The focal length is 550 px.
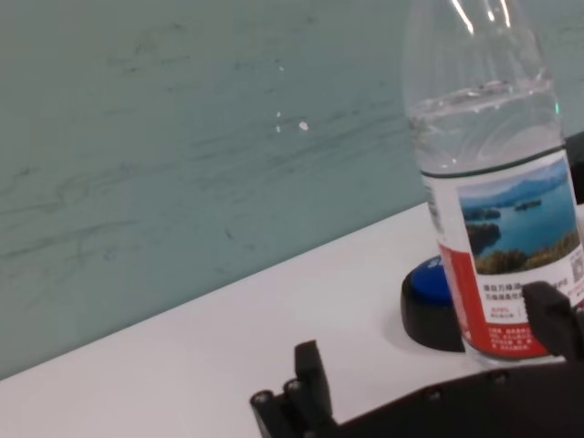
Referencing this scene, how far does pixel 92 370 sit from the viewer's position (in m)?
0.45

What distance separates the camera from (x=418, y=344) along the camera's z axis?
350 millimetres

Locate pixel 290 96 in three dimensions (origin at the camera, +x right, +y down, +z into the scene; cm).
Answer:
(-0.8, -12.8, 53.1)

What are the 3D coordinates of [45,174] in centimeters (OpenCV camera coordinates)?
(-21.4, -4.6, 46.8)

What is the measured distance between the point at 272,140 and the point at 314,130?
45 millimetres

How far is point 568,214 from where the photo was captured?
0.23 metres

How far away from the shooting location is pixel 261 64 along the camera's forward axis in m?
0.52

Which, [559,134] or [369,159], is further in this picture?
[369,159]

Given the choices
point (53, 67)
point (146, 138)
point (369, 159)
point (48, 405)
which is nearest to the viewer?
point (48, 405)

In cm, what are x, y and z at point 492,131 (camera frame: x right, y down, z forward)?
(7.5, -3.8, 21.4)

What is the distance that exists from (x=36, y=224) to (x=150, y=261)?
3.97 inches

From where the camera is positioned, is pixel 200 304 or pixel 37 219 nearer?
pixel 37 219

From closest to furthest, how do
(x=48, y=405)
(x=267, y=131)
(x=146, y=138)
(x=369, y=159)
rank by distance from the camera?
(x=48, y=405) → (x=146, y=138) → (x=267, y=131) → (x=369, y=159)

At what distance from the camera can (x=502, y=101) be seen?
21.2cm

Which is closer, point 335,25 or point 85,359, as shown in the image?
point 85,359

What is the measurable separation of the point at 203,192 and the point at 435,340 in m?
0.27

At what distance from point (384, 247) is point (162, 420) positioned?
0.846 ft

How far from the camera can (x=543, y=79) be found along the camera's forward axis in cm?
21.3

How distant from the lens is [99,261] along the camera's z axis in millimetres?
497

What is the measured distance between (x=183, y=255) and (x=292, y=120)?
168mm

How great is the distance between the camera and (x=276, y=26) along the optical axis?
51.3cm

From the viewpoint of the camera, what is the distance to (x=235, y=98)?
51.3 cm

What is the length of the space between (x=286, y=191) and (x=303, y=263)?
0.07m
